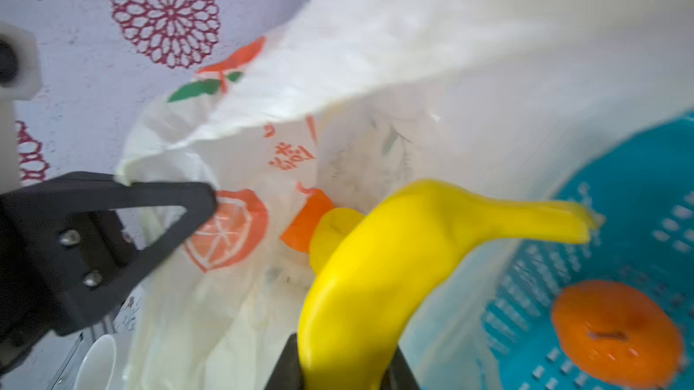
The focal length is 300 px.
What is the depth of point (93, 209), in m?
0.14
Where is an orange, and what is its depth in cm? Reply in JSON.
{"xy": [619, 336], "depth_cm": 16.1}
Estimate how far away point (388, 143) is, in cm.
34.4
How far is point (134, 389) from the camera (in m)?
0.12
